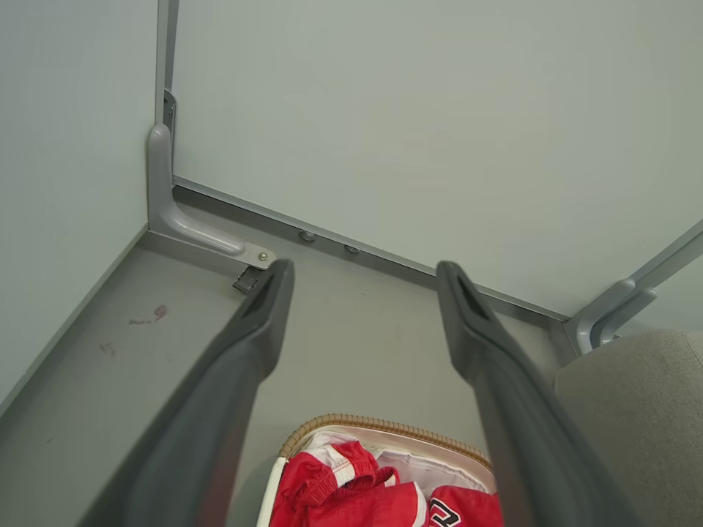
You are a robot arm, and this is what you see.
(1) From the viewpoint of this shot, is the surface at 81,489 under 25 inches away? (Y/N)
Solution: Y
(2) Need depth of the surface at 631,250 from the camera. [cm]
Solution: around 70.5 centimeters
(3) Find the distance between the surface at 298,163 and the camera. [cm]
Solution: around 62.5 centimeters
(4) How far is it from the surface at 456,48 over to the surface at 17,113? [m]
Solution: around 0.490 meters
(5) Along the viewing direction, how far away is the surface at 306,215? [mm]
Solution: around 703 millimeters
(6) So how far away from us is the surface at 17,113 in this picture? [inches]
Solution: around 10.0 inches
